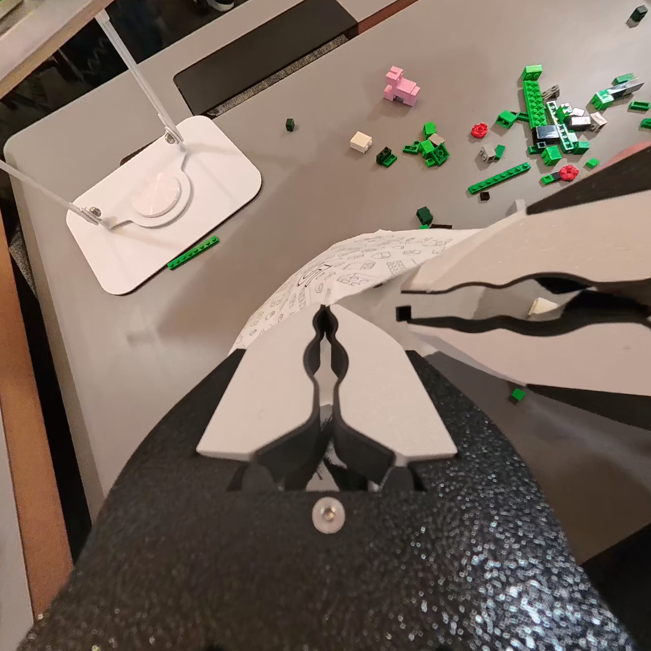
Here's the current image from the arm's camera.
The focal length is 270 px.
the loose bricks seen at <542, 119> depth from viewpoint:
29.0 centimetres
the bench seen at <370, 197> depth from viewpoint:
30.1 centimetres
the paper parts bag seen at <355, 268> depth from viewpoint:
14.9 centimetres
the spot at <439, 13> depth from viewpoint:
35.3 centimetres
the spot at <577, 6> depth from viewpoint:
32.5 centimetres
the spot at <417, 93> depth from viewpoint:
31.1 centimetres
